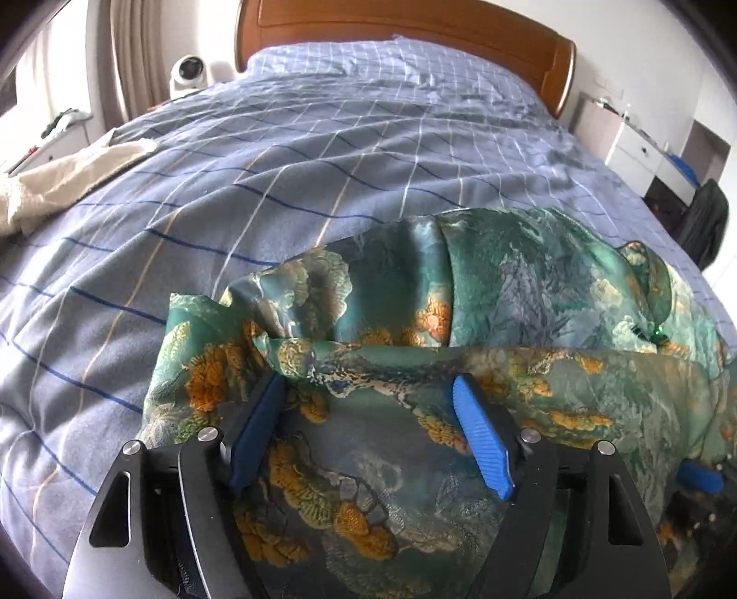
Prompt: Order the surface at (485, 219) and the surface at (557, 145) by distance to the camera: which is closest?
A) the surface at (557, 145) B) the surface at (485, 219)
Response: B) the surface at (485, 219)

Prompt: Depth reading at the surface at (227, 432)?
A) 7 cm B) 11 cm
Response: A) 7 cm

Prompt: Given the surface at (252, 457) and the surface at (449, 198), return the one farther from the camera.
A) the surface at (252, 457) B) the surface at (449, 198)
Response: B) the surface at (449, 198)

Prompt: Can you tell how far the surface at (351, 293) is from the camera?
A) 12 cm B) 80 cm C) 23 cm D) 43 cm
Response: A) 12 cm

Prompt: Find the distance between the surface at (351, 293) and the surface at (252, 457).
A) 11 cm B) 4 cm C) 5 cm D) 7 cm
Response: D) 7 cm

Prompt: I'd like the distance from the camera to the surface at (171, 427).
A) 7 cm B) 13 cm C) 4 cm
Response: A) 7 cm

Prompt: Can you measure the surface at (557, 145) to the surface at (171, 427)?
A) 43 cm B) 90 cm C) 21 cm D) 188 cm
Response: B) 90 cm

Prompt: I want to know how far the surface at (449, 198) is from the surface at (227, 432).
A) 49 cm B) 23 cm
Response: B) 23 cm

